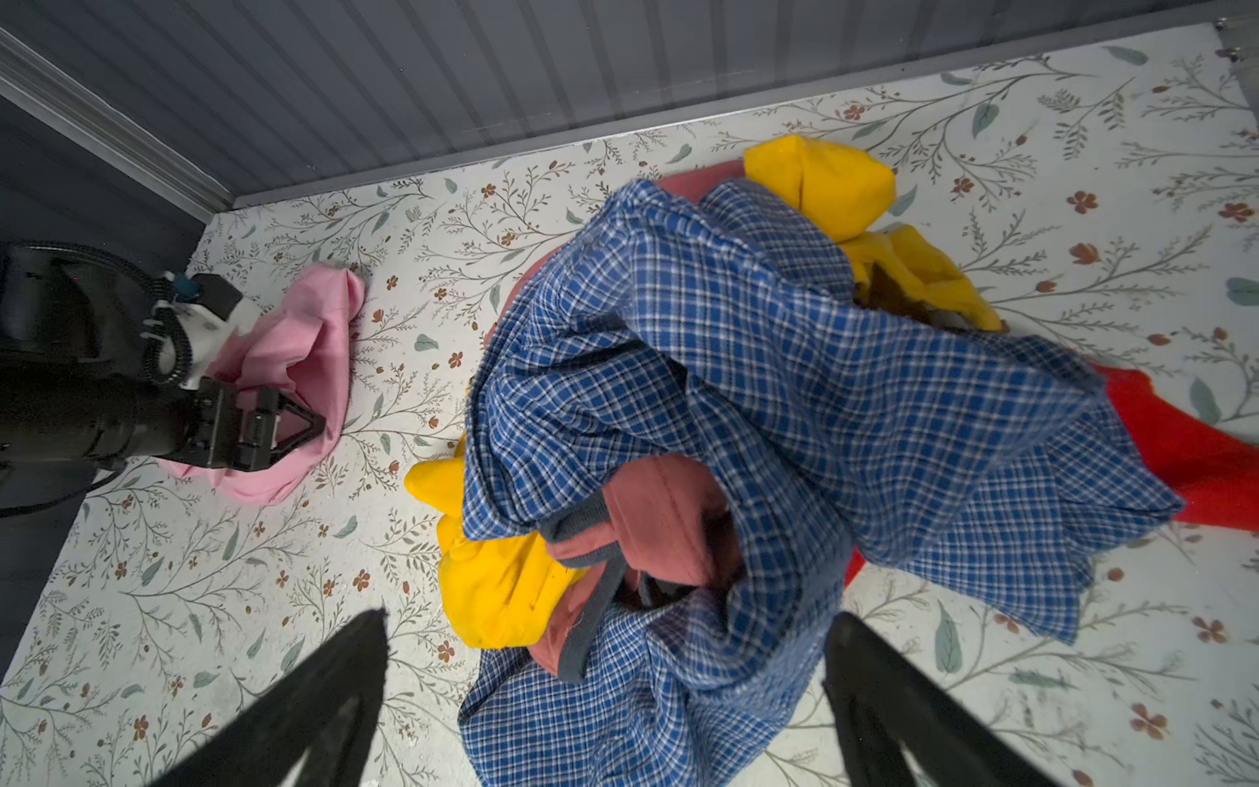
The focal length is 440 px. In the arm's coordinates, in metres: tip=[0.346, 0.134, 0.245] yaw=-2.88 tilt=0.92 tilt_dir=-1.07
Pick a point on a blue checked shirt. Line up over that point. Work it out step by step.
Blue checked shirt: at (784, 355)
Where the gripper would land: (672, 612)
Gap right in the picture ≈ 0.051 m
Gap up in the picture ≈ 0.071 m
Picture right, in the arm's axes = (cos(yaw), sin(yaw)) = (cos(-2.88), sin(-2.88)) = (-0.966, -0.259)
Picture up, in the arm's axes = (-sin(yaw), cos(yaw)) = (0.259, -0.966)
Move = gap right * picture right + gap up * picture up = 0.051 * (-0.966, -0.259) + 0.071 * (0.259, -0.966) = (-0.031, -0.082) m
Goal = tip + move = (0.346, 0.134) + (-0.031, -0.082) = (0.315, 0.052) m
Distance to move = sqrt((-0.031)^2 + (-0.082)^2) = 0.088 m
Lined up already (within 0.02 m)? 0.088 >= 0.02, so no
